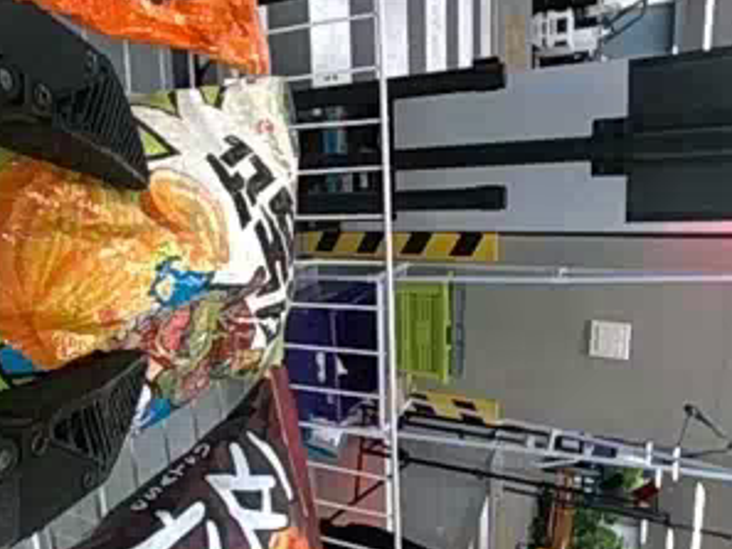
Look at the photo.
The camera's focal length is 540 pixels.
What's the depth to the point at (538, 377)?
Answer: The point at (538, 377) has a depth from the camera of 6.5 ft.
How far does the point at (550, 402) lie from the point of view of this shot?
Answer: The distance from the camera to the point at (550, 402) comes out to 6.4 ft.
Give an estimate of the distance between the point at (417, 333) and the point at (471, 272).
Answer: A string stretched from the point at (417, 333) to the point at (471, 272) would measure 1.2 ft.
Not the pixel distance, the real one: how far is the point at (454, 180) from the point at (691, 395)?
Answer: The point at (454, 180) and the point at (691, 395) are 3.5 ft apart.
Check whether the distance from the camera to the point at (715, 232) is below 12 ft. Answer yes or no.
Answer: Yes
